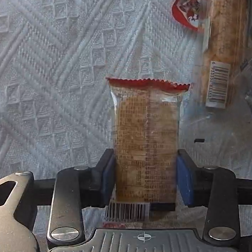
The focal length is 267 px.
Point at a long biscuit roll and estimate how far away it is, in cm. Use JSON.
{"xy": [225, 10], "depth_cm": 19.1}
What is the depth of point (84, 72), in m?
0.197
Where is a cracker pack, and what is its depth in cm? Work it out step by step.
Pixel: (147, 139)
Opposite edges: (146, 220), (148, 79)
Apparent size = sqrt((148 - 146)^2 + (220 - 79)^2) = 141 px
True size ≈ 7.7 cm
Depth = focal length * true size / apparent size = 267 * 7.7 / 141 = 14.6 cm
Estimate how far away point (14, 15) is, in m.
0.187
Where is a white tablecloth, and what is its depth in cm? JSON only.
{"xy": [57, 28], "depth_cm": 19.5}
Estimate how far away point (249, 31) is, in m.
0.207
